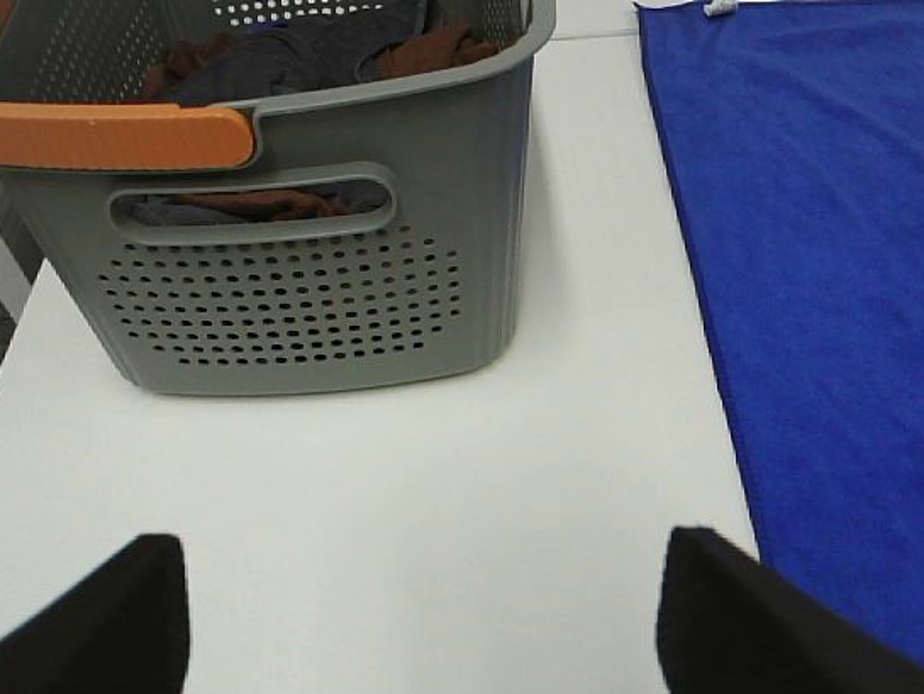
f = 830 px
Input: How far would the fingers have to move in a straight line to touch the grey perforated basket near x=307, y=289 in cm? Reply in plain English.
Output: Something like 28.6 cm.
